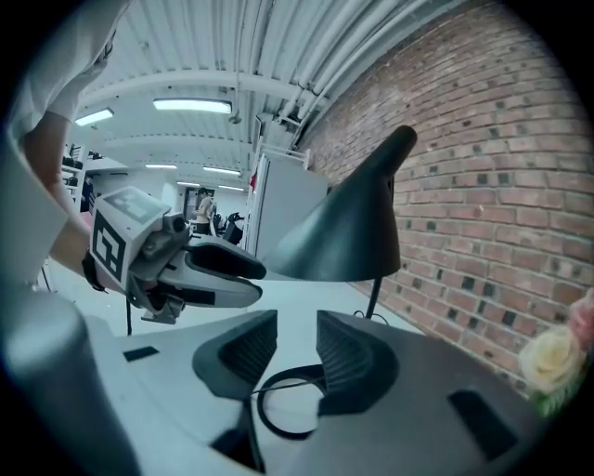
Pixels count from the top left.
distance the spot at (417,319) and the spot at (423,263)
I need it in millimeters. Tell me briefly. I get 231 millimetres.
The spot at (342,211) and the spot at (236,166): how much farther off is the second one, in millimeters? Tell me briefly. I'd say 3782 millimetres.
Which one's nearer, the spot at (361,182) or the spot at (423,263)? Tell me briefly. Should be the spot at (361,182).
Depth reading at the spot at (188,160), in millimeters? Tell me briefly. About 3668 millimetres from the camera.
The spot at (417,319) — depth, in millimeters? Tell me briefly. 422 millimetres, roughly.
